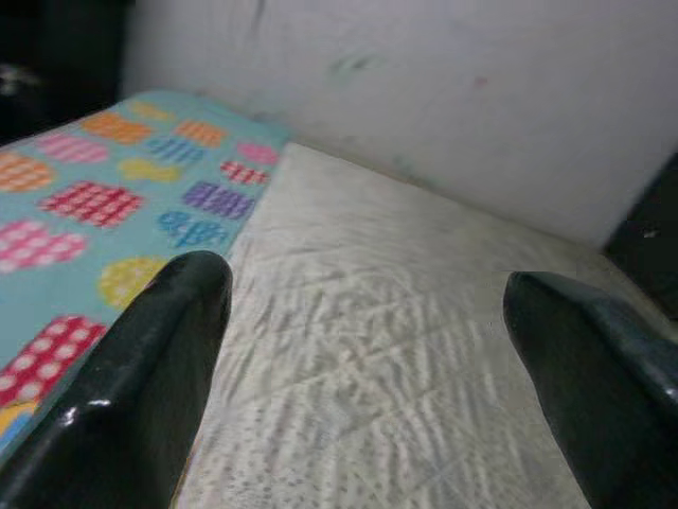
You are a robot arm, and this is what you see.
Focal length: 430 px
In this image, the depth of pixel (x=127, y=238) is roughly 68 cm.
Pixel (x=14, y=290) is at a depth of 52 cm.
The depth at pixel (x=225, y=393) is 50 cm.
